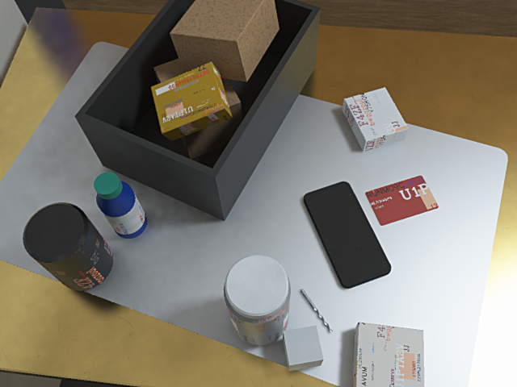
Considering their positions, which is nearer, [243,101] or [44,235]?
[44,235]

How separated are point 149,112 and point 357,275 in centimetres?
39.2

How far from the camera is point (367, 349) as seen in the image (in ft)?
1.947

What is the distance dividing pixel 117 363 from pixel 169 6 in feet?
1.572

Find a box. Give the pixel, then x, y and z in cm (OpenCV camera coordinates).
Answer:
[191, 101], at (-8.3, -11.3, 64.4)

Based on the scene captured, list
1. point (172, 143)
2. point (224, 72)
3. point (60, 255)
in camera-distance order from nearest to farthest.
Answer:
point (60, 255) < point (224, 72) < point (172, 143)

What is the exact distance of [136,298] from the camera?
65.9cm

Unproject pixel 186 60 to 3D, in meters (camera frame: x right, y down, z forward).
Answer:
(-0.095, -0.175, 0.688)

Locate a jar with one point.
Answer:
(258, 299)

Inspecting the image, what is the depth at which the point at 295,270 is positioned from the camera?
670mm

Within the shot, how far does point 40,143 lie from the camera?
774mm

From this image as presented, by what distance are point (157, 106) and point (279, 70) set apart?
162 mm

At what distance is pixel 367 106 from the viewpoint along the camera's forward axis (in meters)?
0.754

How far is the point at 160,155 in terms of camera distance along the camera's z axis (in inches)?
24.44

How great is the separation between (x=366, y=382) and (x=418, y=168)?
0.309 m

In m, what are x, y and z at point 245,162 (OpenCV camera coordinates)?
(-0.016, -0.041, 0.687)

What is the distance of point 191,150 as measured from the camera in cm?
73.1

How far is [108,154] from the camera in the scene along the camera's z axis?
70.2cm

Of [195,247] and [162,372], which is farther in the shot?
[195,247]
